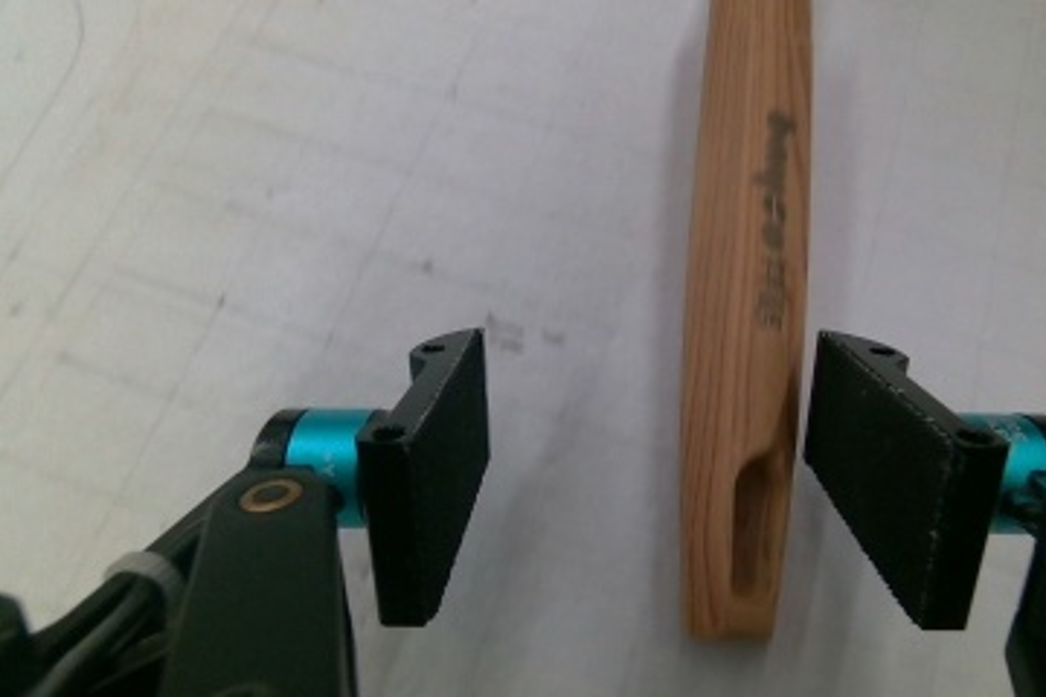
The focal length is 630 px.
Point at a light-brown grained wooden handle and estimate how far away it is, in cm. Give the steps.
Pixel: (753, 143)
Edge pixels: (688, 316), (804, 321)
Size in pixels = √((804 − 688)² + (321 − 316)²) = 116 px
Actual size ≈ 1.7 cm
Depth = focal length × actual size ÷ size in pixels = 630 × 1.7 ÷ 116 = 9.2 cm
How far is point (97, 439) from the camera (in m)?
0.11
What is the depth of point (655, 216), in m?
0.13
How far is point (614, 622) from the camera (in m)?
0.11
